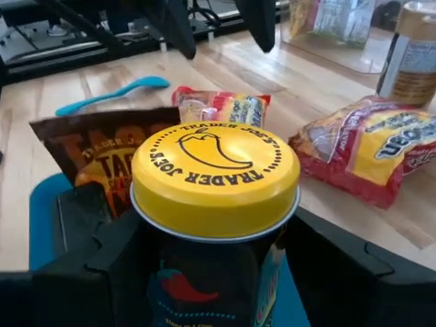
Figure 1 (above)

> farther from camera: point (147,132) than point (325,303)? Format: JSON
{"value": true}
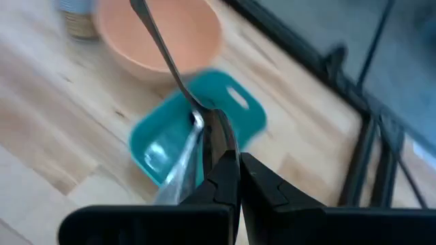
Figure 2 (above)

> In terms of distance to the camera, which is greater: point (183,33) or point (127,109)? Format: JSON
{"value": "point (183,33)"}
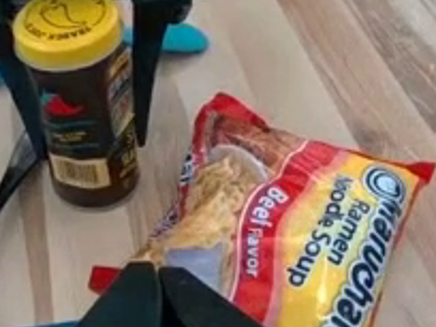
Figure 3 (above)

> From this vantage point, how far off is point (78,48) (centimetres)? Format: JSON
{"value_cm": 29.4}
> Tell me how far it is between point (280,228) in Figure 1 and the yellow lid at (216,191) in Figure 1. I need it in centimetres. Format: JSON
{"value_cm": 2.3}
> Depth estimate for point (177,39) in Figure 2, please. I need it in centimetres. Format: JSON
{"value_cm": 33.1}
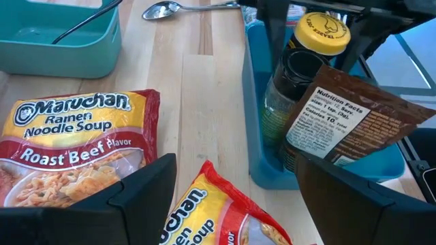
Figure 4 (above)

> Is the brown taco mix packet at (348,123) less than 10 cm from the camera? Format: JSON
{"value": false}
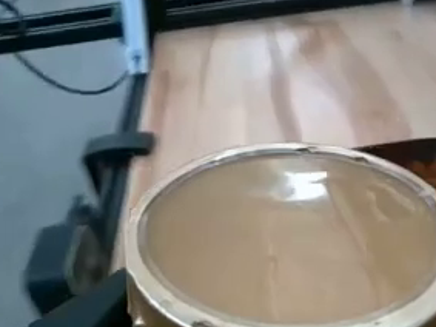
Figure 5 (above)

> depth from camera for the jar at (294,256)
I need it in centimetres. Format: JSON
{"value_cm": 8.5}
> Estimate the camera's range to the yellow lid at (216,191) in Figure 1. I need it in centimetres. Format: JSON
{"value_cm": 6.9}
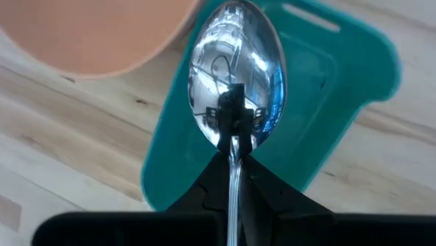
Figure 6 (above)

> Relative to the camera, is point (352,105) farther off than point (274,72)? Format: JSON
{"value": true}
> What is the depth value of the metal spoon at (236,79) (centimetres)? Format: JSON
{"value_cm": 9.0}
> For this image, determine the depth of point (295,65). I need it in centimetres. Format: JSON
{"value_cm": 17.4}
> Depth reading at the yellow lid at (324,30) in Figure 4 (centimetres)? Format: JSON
{"value_cm": 19.5}
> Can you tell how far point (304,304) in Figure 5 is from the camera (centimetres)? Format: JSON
{"value_cm": 7.5}
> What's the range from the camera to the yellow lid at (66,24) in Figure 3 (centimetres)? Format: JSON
{"value_cm": 30.1}
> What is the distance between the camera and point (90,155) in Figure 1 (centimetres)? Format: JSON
{"value_cm": 15.9}
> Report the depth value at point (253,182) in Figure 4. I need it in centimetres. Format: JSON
{"value_cm": 23.1}
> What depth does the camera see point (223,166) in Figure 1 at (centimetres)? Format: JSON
{"value_cm": 7.9}
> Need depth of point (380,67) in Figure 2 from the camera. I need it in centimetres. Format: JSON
{"value_cm": 221.4}
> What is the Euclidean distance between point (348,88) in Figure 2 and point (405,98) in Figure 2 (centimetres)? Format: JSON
{"value_cm": 234.0}
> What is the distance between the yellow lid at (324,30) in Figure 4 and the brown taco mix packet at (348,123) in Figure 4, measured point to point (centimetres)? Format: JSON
{"value_cm": 8.8}
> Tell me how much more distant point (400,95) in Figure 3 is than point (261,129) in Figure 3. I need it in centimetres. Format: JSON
{"value_cm": 8.7}
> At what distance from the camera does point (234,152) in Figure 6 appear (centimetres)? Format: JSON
{"value_cm": 9.5}
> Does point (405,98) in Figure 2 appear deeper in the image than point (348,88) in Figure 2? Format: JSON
{"value": true}
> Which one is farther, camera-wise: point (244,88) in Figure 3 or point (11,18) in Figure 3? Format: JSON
{"value": "point (244,88) in Figure 3"}
